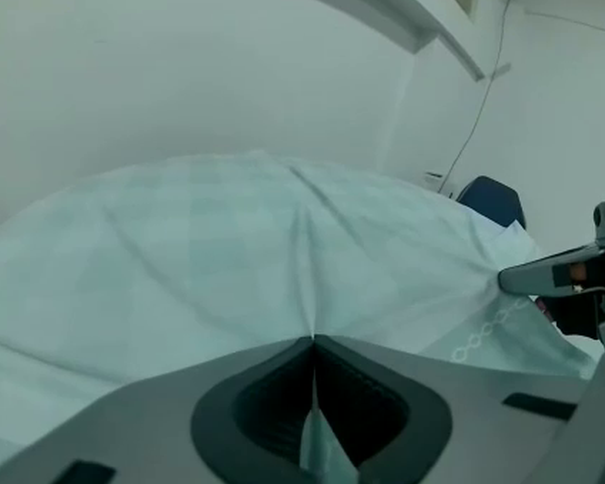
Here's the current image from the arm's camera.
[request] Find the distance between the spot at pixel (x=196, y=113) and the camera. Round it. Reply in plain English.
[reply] The z-distance from the camera to the spot at pixel (x=196, y=113) is 61 centimeters.
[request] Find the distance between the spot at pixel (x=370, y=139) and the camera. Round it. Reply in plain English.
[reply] The z-distance from the camera to the spot at pixel (x=370, y=139) is 102 centimeters.
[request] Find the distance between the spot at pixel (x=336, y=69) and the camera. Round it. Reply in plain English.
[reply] The z-distance from the camera to the spot at pixel (x=336, y=69) is 72 centimeters.
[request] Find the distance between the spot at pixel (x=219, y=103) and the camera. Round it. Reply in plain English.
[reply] The z-distance from the camera to the spot at pixel (x=219, y=103) is 62 centimeters.
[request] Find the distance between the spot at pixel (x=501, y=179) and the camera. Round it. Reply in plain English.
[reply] The z-distance from the camera to the spot at pixel (x=501, y=179) is 109 centimeters.
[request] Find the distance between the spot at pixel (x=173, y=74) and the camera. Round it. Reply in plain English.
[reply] The z-distance from the camera to the spot at pixel (x=173, y=74) is 50 centimeters.
